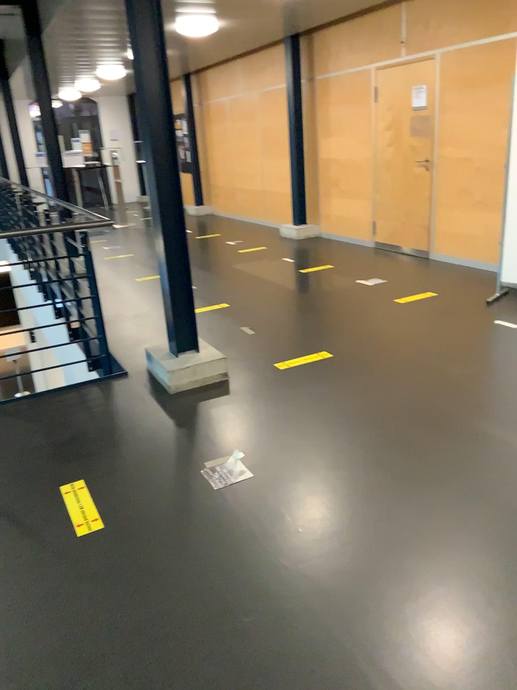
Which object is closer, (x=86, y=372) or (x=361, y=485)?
(x=361, y=485)

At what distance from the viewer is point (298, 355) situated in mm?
3785

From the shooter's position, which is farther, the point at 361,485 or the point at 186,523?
the point at 361,485

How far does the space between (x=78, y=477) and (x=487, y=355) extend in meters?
2.55

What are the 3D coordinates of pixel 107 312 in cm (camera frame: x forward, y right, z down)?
(498, -130, -22)

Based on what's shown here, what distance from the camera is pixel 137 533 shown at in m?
2.18

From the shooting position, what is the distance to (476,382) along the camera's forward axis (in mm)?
3258

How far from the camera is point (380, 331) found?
417 centimetres

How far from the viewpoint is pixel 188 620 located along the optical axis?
1.77 metres

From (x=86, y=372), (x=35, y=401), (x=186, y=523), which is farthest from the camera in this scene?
(x=86, y=372)

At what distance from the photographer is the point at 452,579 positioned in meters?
1.84

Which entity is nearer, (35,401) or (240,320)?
(35,401)

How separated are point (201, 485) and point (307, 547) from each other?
0.61 metres

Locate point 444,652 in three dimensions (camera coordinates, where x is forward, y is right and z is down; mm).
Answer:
(1601, 524, 881)

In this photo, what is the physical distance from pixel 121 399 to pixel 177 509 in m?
1.22

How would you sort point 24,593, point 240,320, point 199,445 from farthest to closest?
point 240,320 → point 199,445 → point 24,593

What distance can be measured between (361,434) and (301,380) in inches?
28.8

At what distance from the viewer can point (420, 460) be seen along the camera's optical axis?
2521 mm

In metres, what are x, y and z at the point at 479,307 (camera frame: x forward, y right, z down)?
(4.54, 1.76, -0.24)

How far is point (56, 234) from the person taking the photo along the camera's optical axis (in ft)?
11.0

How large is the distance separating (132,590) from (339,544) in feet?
2.40

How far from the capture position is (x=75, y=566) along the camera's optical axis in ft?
6.66

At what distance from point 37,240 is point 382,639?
276cm
